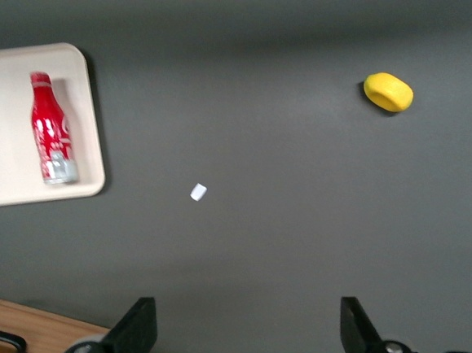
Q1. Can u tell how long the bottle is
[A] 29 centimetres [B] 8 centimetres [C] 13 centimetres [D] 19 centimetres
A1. D

